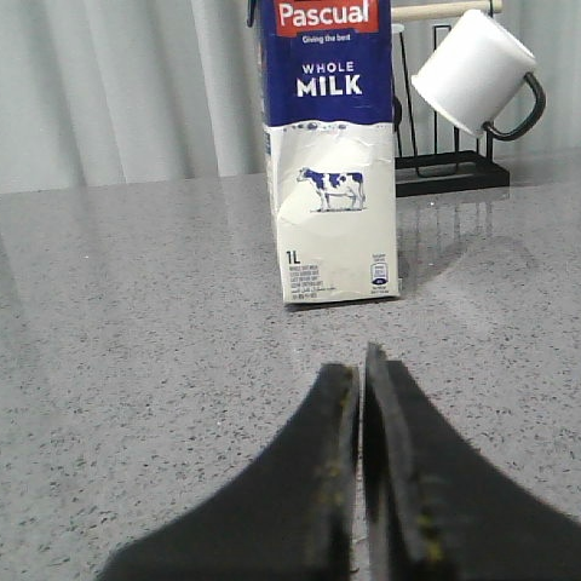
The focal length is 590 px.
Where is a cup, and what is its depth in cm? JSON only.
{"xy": [478, 67], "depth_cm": 53.7}
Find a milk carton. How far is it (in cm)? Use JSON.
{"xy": [326, 49], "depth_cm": 32.0}
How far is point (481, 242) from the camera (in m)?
0.462
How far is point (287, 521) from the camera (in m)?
0.064
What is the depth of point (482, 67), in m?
0.536
